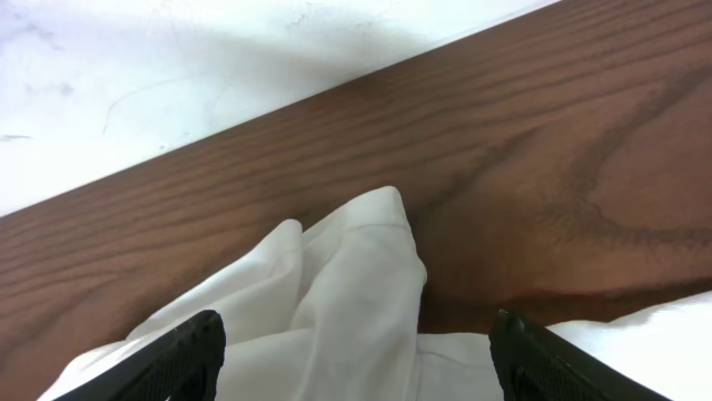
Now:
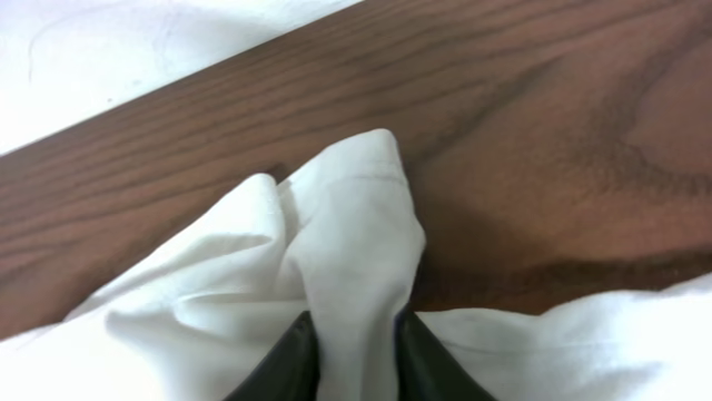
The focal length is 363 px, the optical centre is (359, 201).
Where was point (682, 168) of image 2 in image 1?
[630, 223]
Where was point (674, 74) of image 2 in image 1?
[626, 146]
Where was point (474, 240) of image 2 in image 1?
[468, 276]
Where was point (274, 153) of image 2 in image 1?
[304, 199]
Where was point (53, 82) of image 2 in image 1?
[121, 135]
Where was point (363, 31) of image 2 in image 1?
[378, 97]
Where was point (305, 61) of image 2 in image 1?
[330, 121]
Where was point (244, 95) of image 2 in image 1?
[278, 148]
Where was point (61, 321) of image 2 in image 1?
[126, 338]
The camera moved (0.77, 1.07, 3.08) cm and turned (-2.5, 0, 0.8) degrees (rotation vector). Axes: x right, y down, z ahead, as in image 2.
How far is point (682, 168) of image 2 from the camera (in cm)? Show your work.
In image 1: (630, 223)
Lens distortion: small
With the camera's turn undone = (630, 223) rotated by (2.5, 0, -0.8) degrees = (630, 203)
Disparity in x = 630 - 682 = -52 px
Pixels from centre = 630 - 359 = 271 px
Depth = (focal length * move right - pixels from centre * move ahead) / disparity = (363 * 0.77 - 271 * 3.08) / (-52) = (279.51 - 834.68) / (-52) = -555.17 / (-52) = 10.7 cm
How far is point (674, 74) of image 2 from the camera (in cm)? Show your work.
In image 1: (626, 146)
Lens distortion: small
With the camera's turn undone = (626, 146) rotated by (2.5, 0, -0.8) degrees = (627, 126)
Disparity in y = 126 - 74 = 52 px
Pixels from centre = 126 - 201 = -75 px
Depth = (focal length * move down - pixels from centre * move ahead) / disparity = (363 * 1.07 - (-75) * 3.08) / 52 = (388.41 - (-231)) / 52 = 619.41 / 52 = 11.9 cm
